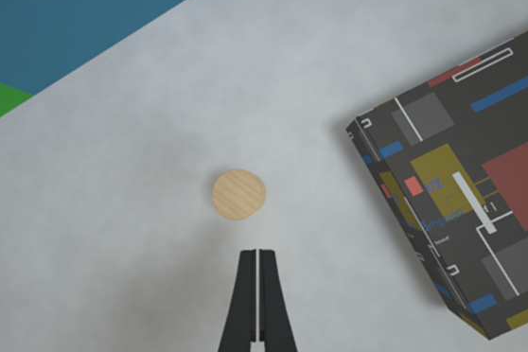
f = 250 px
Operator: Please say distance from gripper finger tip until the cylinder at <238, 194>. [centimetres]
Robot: 6.2
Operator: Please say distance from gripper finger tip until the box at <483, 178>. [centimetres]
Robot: 16.2
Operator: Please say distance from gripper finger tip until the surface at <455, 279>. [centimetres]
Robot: 13.6
